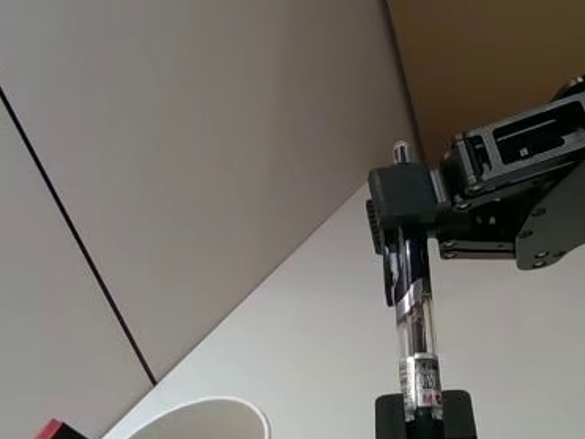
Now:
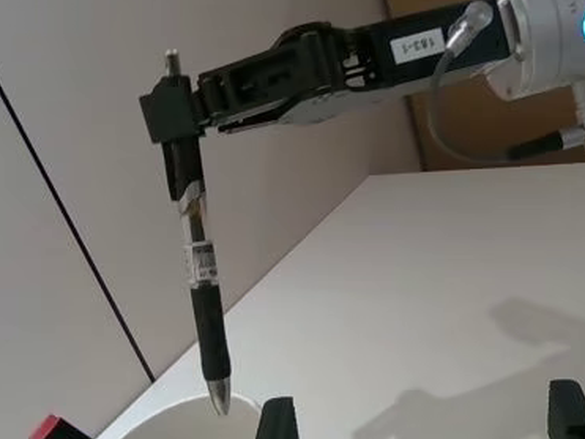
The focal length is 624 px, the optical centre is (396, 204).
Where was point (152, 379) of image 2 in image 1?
[153, 382]
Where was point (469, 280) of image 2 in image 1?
[470, 281]
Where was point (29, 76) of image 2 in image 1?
[29, 77]
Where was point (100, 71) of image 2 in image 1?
[100, 72]
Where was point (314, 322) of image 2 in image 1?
[315, 324]
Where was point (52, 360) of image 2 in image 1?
[53, 362]
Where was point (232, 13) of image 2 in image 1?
[232, 13]
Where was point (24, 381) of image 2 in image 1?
[24, 383]
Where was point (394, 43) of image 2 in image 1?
moved
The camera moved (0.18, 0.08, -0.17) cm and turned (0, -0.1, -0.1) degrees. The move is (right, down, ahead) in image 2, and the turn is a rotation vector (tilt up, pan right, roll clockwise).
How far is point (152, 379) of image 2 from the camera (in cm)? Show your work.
Same point in image 1: (153, 382)
Lens distortion: small
With the camera's turn undone = (153, 382) rotated by (0, 0.1, 0.1) degrees = (154, 381)
Shift in x = 154 - 152 = 2 px, too small to triangulate
Depth: about 54.8 cm
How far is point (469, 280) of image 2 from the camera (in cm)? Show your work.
Same point in image 1: (470, 281)
Lens distortion: small
With the camera's turn undone = (470, 281) rotated by (0, 0.1, 0.1) degrees = (471, 281)
Shift in x = 471 - 469 = 2 px, too small to triangulate
Depth: about 57.8 cm
